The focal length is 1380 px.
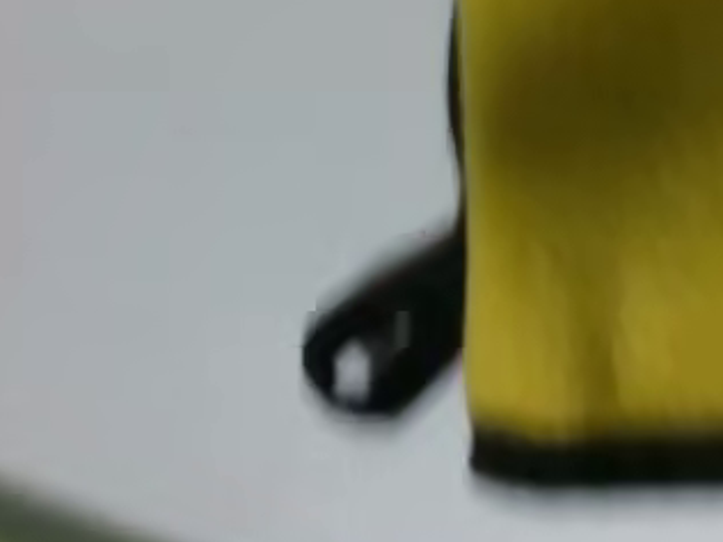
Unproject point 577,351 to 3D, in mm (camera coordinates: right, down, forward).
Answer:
(30, 11, 191)

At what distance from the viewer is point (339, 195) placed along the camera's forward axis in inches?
9.06

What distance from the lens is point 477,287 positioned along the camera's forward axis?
20.0cm

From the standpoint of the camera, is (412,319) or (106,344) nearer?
(412,319)

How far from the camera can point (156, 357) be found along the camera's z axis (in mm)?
257

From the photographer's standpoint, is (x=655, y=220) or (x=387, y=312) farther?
(x=387, y=312)

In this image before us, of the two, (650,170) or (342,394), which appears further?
(342,394)

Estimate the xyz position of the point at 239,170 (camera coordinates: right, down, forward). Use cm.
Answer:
(-2.1, -1.7, 23.9)

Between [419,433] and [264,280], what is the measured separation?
0.04 metres

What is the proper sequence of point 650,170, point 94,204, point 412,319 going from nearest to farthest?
point 650,170 < point 412,319 < point 94,204

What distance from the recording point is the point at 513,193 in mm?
194

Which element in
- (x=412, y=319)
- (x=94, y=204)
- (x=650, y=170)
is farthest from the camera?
(x=94, y=204)

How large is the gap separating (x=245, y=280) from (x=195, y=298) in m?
0.01

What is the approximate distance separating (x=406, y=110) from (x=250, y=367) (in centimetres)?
5.6

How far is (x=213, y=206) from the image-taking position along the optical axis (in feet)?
0.80

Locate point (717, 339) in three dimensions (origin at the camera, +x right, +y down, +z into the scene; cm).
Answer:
(4.7, 0.9, 18.2)

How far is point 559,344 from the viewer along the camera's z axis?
0.19 meters

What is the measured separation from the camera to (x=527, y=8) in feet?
0.62

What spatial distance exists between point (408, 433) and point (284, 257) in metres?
0.04

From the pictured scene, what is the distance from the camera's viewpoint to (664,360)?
186mm

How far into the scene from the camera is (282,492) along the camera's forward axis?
24.9cm

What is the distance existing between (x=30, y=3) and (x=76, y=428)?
8.0cm

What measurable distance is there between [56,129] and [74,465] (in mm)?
64
